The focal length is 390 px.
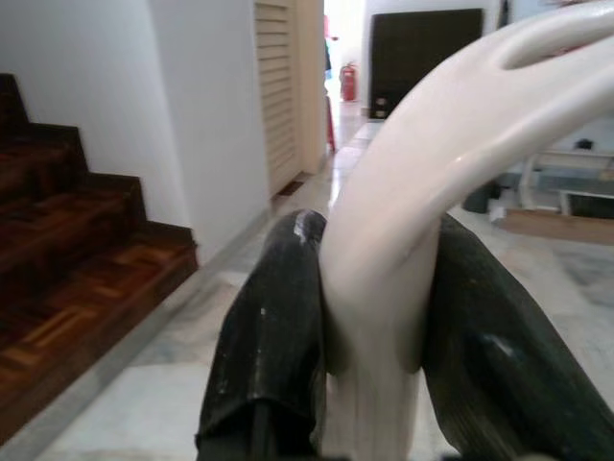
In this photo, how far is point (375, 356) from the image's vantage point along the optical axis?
6.9 centimetres

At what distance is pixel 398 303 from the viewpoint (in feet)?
0.207

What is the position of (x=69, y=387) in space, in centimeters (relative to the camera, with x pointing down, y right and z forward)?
(39.0, -56.3, 92.6)

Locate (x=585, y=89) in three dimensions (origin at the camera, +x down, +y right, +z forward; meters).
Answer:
(-0.023, 0.049, 0.068)

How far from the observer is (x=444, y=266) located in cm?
6.6

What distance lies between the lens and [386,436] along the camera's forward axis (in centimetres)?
8.7

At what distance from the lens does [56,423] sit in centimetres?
91.0

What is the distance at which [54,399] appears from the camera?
898 mm

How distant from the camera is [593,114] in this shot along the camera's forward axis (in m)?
0.072

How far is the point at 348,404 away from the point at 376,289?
1.29 inches

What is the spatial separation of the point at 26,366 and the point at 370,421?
3.496 ft

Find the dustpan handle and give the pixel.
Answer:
[421, 192]

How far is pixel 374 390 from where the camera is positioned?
7.6 cm

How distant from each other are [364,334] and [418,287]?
0.040 ft
